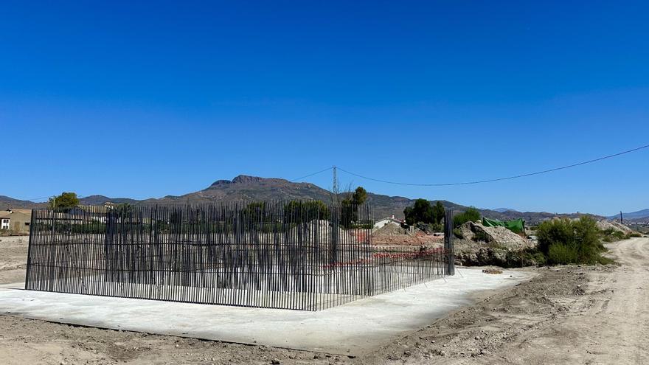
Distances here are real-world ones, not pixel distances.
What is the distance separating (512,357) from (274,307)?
17.0 ft

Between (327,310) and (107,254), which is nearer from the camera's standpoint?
(327,310)

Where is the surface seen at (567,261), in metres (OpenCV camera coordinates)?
(10.51, 3.41, 20.72)

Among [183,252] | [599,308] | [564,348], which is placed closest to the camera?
[564,348]

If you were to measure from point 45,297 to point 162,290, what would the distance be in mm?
2970

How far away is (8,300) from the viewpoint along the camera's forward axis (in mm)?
11281

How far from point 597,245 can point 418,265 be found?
10.4 m

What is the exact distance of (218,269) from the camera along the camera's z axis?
10938 millimetres

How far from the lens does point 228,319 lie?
29.1 ft

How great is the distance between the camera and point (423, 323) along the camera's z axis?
8773mm

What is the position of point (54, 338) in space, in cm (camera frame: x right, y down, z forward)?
(-424, 245, 754)

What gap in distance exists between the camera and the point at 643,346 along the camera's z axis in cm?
670

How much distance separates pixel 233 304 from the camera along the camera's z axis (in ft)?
34.2

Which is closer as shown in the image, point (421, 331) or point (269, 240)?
point (421, 331)

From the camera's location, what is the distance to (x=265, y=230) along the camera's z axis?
10602mm

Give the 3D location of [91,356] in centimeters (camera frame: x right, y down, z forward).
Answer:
(-311, 232, 637)

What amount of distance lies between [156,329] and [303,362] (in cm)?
317

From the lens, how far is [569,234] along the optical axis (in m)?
21.8

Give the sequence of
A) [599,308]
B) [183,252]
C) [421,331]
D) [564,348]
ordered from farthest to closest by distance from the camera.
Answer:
[183,252] > [599,308] > [421,331] > [564,348]

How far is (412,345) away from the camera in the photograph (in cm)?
704

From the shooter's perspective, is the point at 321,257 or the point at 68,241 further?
the point at 68,241

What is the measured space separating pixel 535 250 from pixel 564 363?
59.3 feet

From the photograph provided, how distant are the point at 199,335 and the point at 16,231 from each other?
5668cm
